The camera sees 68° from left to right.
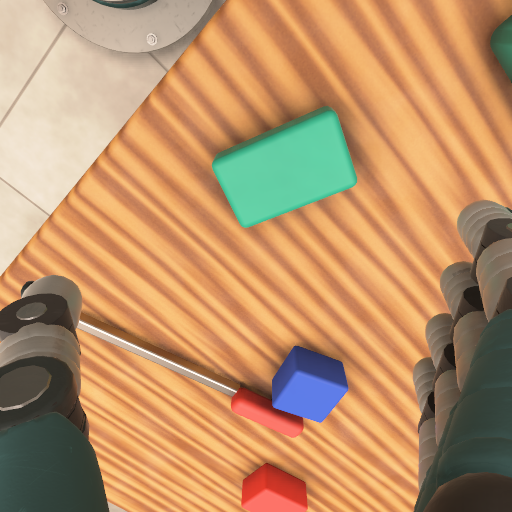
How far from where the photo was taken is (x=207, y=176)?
1.040 ft

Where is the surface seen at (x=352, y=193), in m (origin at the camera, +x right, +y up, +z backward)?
(0.082, 0.053, -0.320)

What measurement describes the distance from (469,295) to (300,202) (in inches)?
7.48

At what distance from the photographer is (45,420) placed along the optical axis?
3.29 inches

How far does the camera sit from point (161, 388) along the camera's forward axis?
0.443 m

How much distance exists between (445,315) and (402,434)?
398mm

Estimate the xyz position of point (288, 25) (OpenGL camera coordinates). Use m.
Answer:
(0.023, 0.160, -0.262)

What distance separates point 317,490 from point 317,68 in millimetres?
537

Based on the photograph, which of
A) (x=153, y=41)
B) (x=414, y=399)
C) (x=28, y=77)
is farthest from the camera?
(x=28, y=77)

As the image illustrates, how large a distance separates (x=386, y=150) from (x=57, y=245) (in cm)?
30.3

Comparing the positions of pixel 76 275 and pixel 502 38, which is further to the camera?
pixel 76 275

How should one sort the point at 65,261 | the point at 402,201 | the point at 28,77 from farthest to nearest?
the point at 28,77
the point at 65,261
the point at 402,201

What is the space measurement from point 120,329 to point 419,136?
33.7cm

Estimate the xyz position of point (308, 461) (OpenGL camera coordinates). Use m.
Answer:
(0.070, -0.273, -0.503)

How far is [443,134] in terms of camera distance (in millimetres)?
295

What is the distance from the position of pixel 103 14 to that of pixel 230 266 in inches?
34.33

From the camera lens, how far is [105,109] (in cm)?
105.6

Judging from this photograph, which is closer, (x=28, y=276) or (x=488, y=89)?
(x=488, y=89)

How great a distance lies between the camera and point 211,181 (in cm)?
31.9

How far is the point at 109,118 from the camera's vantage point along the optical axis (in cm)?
106.7

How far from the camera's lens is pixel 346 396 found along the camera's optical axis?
1.446ft

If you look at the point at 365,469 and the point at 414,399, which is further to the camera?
the point at 365,469

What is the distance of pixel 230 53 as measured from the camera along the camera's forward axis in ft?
0.892
